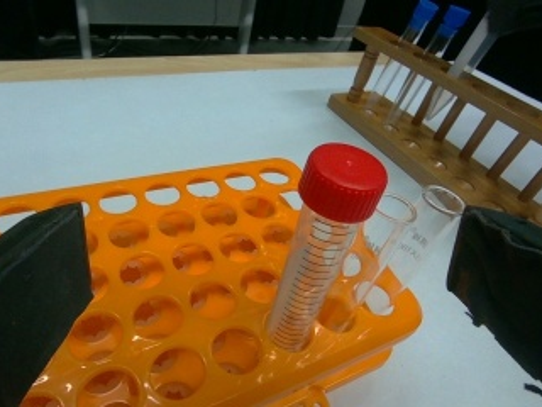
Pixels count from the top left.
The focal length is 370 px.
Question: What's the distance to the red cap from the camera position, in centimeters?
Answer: Depth: 8.7 cm.

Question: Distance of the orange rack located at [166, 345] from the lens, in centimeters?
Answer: Approximately 13.0 cm.

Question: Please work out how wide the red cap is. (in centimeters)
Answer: Looks like 1.9 cm.

